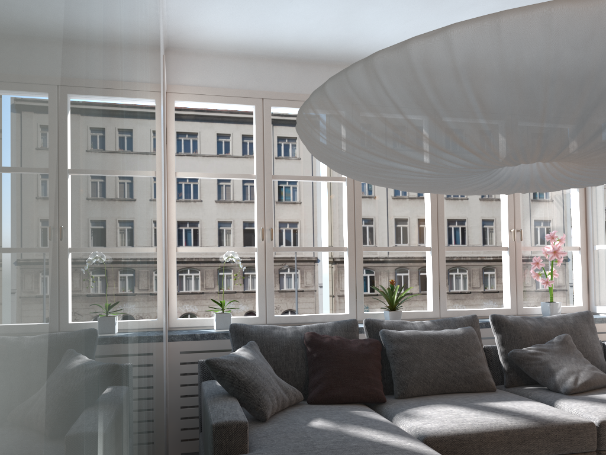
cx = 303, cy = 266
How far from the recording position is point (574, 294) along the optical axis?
29195 mm

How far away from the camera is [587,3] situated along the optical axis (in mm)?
946

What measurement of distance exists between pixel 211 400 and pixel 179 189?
59.7 metres

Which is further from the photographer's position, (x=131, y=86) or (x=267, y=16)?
(x=267, y=16)

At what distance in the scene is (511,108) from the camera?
114 cm

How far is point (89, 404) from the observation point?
1.54ft

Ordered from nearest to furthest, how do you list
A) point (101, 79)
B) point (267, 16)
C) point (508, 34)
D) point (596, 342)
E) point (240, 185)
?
point (101, 79) → point (508, 34) → point (267, 16) → point (596, 342) → point (240, 185)

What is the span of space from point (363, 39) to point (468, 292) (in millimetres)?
49823

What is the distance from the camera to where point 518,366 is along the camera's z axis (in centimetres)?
342

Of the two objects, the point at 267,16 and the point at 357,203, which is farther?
the point at 357,203

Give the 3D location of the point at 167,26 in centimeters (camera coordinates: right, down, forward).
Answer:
(-88, -155, 338)

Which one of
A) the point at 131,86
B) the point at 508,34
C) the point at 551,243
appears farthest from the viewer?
the point at 551,243

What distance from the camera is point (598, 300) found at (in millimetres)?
15411

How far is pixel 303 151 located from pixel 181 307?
73.1 feet

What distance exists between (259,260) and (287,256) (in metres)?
54.6

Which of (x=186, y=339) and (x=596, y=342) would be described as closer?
(x=186, y=339)

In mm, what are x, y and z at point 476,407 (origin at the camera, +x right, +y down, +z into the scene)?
(925, 753, 2797)

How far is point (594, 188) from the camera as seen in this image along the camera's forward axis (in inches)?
619

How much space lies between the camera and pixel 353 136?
1416 mm

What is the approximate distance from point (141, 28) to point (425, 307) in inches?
2065

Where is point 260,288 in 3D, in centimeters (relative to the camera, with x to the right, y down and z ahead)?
(-31, 15, 378)

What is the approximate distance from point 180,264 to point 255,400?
58786 mm

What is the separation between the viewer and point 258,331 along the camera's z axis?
317 cm
